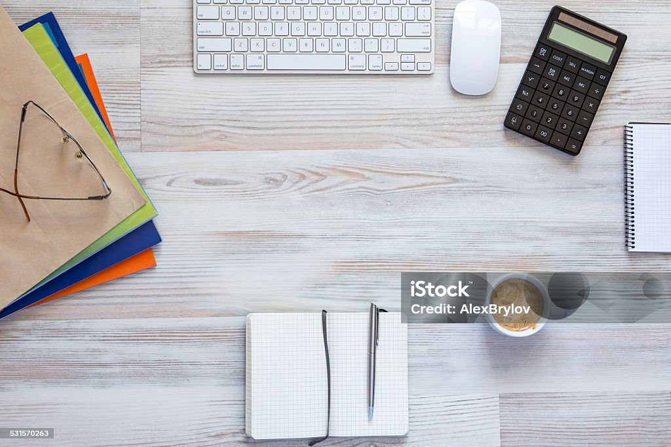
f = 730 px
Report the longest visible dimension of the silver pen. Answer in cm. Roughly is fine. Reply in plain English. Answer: around 13 cm
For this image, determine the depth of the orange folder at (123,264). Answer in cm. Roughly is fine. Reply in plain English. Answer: Maybe 86 cm.
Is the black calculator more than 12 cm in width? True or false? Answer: false
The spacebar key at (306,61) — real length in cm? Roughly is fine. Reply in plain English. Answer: About 9 cm, I think.
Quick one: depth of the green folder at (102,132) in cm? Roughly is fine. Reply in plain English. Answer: Roughly 85 cm.
